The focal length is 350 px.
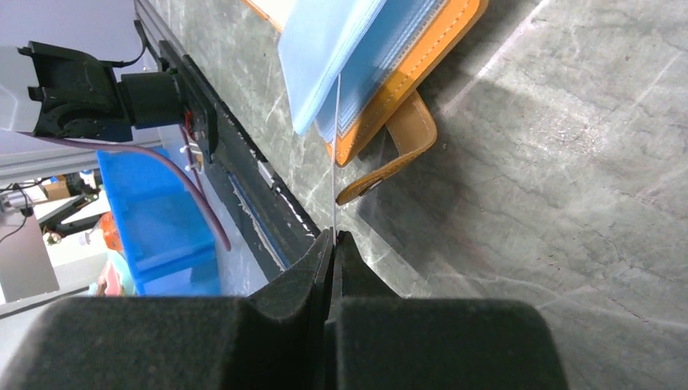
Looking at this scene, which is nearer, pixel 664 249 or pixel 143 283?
pixel 664 249

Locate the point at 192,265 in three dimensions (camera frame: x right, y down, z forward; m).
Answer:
(-0.231, 0.105, 0.514)

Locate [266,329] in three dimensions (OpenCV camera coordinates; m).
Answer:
(-0.010, 0.016, 0.042)

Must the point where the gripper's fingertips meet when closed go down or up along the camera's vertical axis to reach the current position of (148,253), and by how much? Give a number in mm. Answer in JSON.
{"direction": "down", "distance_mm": 63}

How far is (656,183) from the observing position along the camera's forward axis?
0.083 m

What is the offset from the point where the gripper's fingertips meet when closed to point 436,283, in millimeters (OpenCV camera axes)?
(44, 21, 6)

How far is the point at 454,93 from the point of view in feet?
0.405

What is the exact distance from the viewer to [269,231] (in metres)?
0.312

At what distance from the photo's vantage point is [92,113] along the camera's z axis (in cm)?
34.7

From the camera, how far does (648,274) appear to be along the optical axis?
0.089m

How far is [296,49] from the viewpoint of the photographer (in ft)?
0.525

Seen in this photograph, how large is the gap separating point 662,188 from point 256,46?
239mm

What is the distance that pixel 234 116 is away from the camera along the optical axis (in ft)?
1.096

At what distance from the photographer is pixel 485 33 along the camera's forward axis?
109 mm

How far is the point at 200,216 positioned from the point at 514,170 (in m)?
0.521

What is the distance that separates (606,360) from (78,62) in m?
0.459

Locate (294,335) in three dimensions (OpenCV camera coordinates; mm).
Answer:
(-7, 18, 45)

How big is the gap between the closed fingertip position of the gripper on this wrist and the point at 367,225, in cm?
4.2

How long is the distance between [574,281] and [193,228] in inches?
20.42

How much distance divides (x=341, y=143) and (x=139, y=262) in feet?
1.418

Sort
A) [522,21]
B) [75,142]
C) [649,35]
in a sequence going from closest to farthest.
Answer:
[649,35], [522,21], [75,142]

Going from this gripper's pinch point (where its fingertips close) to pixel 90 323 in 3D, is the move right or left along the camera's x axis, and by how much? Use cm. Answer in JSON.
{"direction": "left", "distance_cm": 1.8}

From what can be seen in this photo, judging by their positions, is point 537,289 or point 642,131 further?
point 537,289

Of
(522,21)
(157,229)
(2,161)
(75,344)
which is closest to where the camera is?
(75,344)

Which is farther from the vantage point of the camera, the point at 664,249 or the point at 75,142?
the point at 75,142

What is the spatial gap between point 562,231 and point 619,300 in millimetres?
23

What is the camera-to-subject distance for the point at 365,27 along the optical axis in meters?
0.112
